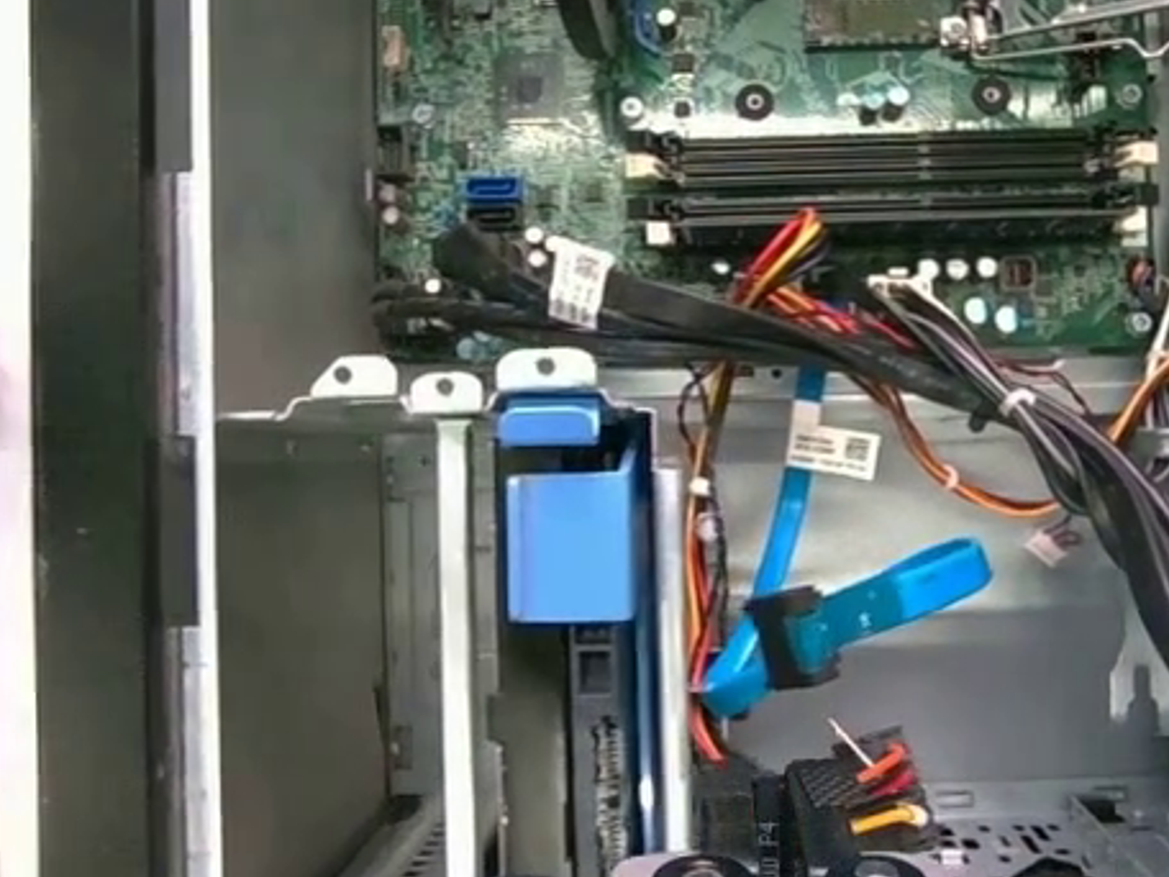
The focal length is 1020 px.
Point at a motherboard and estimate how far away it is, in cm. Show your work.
Location: (680, 19)
Opposite edges: (380, 69), (1149, 69)
Apparent size = 1149 - 380 = 769 px
Actual size ≈ 24.4 cm
Distance = focal length * actual size / apparent size = 1020 * 24.4 / 769 = 32.4 cm
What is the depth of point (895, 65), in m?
0.322
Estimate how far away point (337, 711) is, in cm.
28.0
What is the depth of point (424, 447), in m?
0.336
